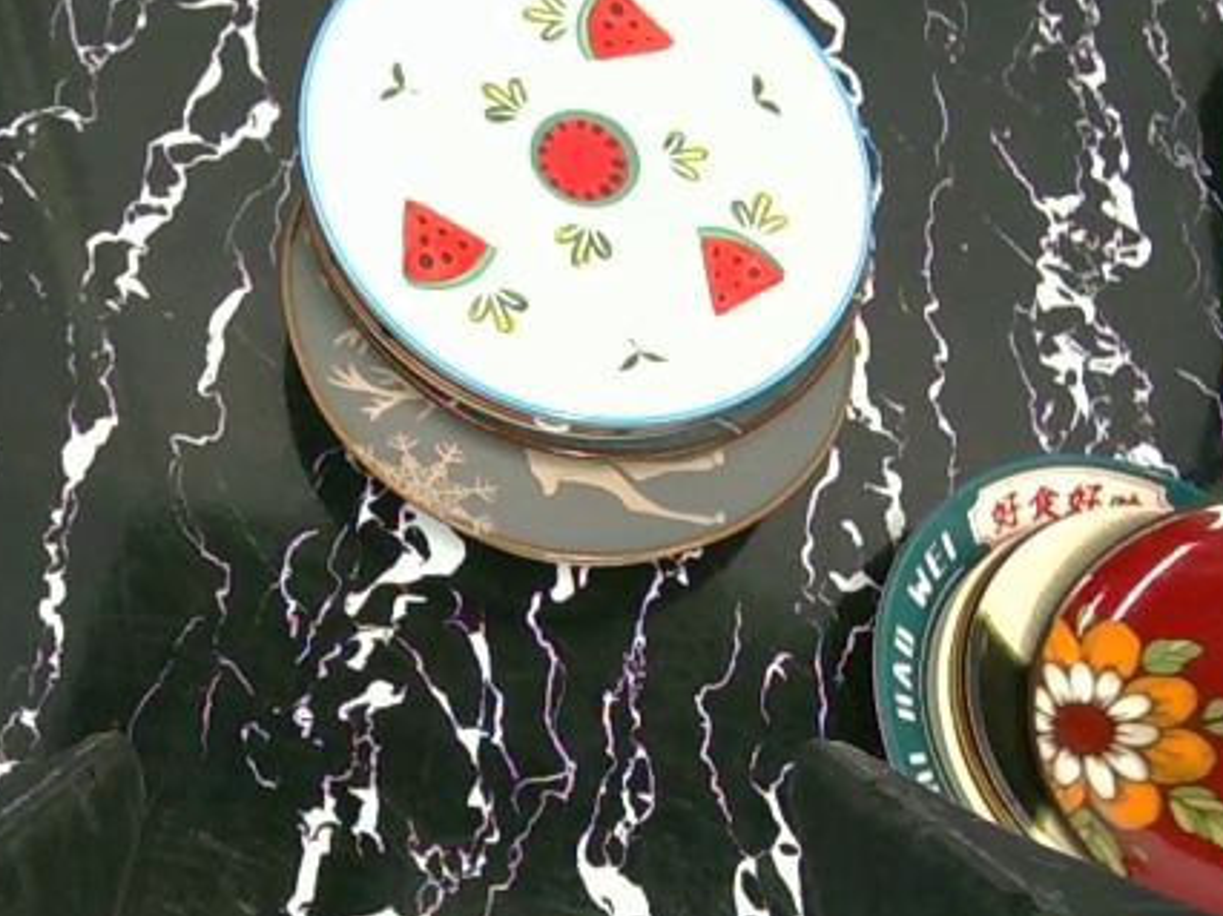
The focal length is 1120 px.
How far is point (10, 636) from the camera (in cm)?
36.9
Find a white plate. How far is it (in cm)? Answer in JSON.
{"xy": [595, 328], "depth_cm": 38.4}
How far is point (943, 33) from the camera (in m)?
0.530
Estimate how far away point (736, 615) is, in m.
0.411
